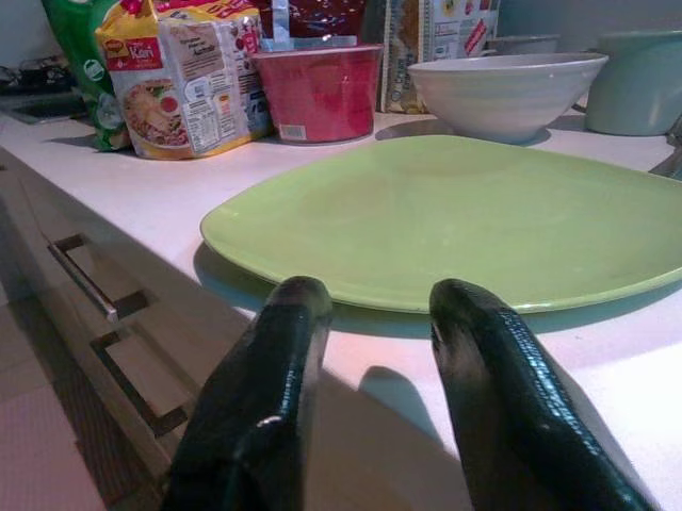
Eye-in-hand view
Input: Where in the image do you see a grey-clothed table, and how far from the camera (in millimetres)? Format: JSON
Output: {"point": null, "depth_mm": null}
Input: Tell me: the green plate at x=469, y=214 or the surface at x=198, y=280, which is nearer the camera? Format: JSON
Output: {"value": "surface at x=198, y=280"}
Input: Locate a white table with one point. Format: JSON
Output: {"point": [139, 202]}
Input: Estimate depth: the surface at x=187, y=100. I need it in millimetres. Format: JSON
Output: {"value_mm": 375}
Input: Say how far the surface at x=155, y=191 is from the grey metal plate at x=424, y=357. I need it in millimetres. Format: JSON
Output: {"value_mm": null}
